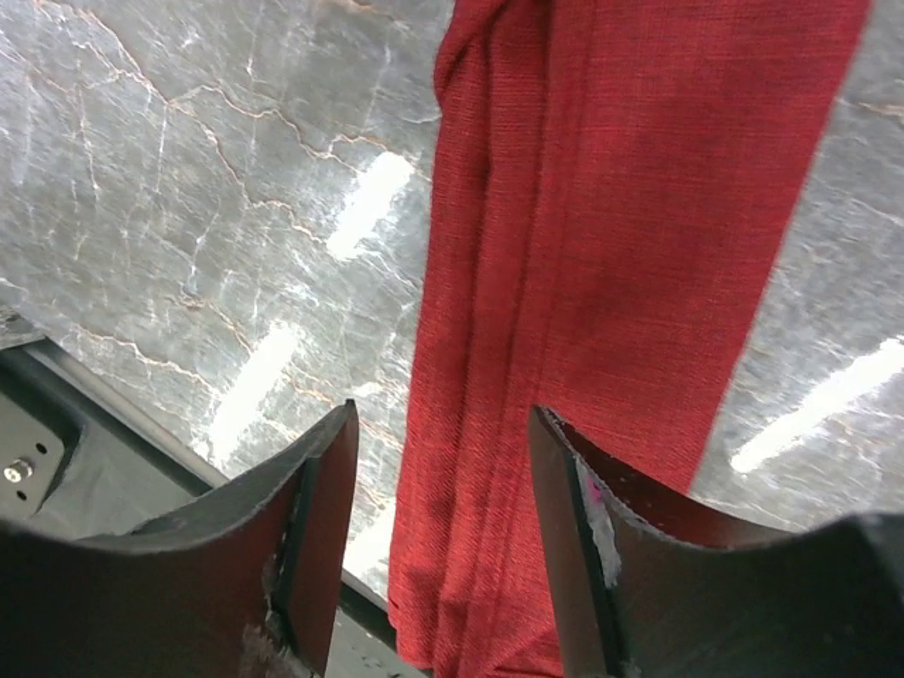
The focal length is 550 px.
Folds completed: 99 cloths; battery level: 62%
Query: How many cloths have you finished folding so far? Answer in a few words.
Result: 99 cloths folded
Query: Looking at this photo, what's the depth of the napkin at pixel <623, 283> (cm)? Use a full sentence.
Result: The napkin at pixel <623, 283> lies at roughly 14.2 centimeters from the camera.
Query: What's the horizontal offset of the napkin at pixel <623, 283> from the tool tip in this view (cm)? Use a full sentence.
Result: The left-right offset of the napkin at pixel <623, 283> with respect to the end effector is 4.7 centimeters to the right.
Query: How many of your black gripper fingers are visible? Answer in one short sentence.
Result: Two of my black gripper fingers are visible.
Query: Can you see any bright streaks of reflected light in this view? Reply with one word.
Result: Yes
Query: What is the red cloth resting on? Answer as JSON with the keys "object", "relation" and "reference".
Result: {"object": "red cloth", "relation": "on", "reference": "grey marbled surface"}
